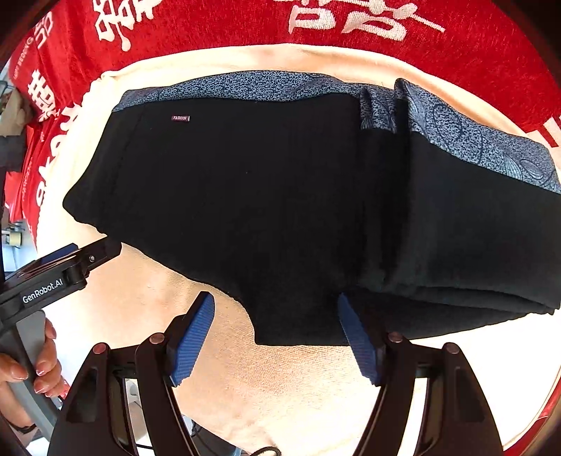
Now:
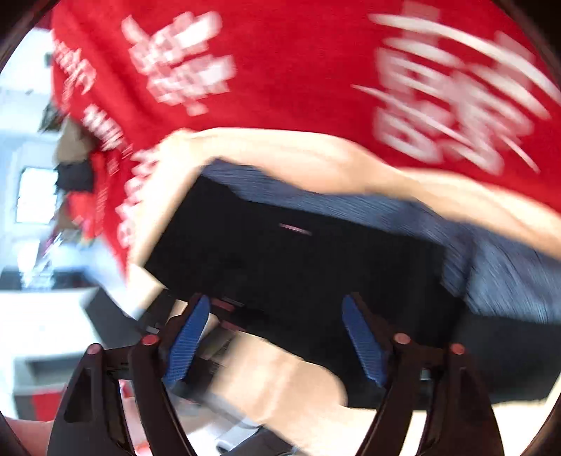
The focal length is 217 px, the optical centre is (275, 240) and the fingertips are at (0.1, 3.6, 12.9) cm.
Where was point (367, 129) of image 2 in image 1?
[272, 24]
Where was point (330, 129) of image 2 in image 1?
[240, 37]
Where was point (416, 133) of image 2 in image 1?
[319, 11]
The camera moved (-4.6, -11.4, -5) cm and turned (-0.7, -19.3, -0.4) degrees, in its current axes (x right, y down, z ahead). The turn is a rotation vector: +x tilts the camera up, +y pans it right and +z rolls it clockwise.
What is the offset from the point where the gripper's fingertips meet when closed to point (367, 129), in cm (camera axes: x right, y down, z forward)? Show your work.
In image 1: (272, 24)
Lens distortion: too large to triangulate
Depth by eye: about 18.7 cm
Right of the camera: about 9.5 cm
Down from the camera: about -11.5 cm
Offset = (right, down, depth) - fingertips = (9.5, -11.5, 18.7) - (0.1, 3.6, 12.9) = (9.4, -15.1, 5.8) cm
Would closing now pinch that exact spot? no
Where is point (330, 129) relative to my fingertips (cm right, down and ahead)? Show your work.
In image 1: (240, 37)
Lens distortion: too large to triangulate
Depth by eye: about 22.0 cm
Right of the camera: about 6.4 cm
Down from the camera: about -12.8 cm
Offset = (right, down, depth) - fingertips = (6.4, -12.8, 22.0) - (0.1, 3.6, 12.9) = (6.3, -16.4, 9.1) cm
Would closing now pinch that exact spot? no
